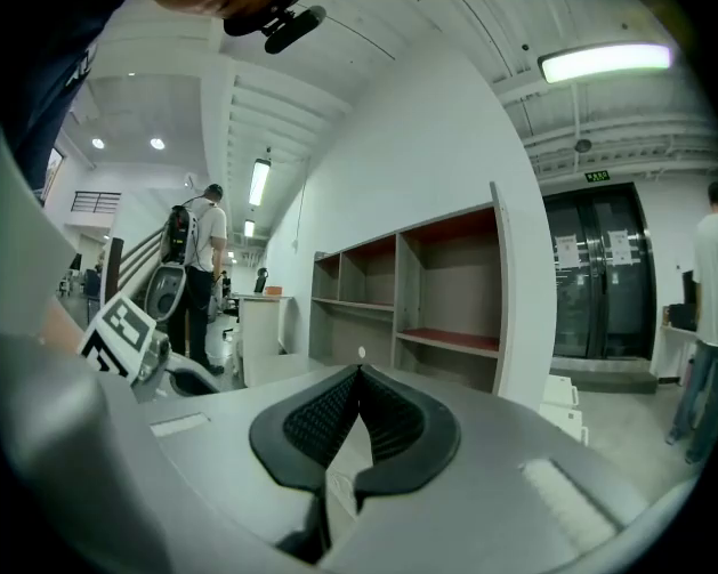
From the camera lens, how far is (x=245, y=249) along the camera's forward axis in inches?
157.12

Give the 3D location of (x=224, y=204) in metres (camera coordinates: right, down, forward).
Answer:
(-2.678, -1.609, 2.685)

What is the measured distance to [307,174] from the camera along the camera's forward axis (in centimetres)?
180.5

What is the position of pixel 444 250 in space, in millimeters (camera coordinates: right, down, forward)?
(248, -105, 461)

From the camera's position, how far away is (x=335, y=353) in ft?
3.065

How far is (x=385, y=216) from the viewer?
2.230 ft

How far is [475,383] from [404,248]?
40.5cm

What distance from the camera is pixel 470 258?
1.312 feet

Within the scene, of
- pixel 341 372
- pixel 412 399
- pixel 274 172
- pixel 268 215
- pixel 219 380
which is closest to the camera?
pixel 412 399

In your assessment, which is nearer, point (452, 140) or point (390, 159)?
point (452, 140)

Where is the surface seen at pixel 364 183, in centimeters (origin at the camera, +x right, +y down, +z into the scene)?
(3.0, -55.1, 82.4)

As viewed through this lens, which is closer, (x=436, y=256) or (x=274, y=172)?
(x=436, y=256)

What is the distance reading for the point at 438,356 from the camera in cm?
44.9

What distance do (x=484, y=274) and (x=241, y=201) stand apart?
161.01 inches

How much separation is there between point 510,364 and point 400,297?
1.020 ft

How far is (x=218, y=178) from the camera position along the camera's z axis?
1884 millimetres

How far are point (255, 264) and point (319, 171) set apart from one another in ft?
11.727

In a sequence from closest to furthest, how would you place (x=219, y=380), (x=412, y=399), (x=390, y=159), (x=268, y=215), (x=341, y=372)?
(x=412, y=399) < (x=341, y=372) < (x=390, y=159) < (x=219, y=380) < (x=268, y=215)

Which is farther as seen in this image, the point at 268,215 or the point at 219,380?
the point at 268,215

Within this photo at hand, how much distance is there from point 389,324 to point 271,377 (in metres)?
0.536

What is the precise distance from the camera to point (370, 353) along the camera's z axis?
2.282ft

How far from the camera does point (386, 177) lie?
0.687 metres

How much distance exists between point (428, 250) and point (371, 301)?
32.0 centimetres
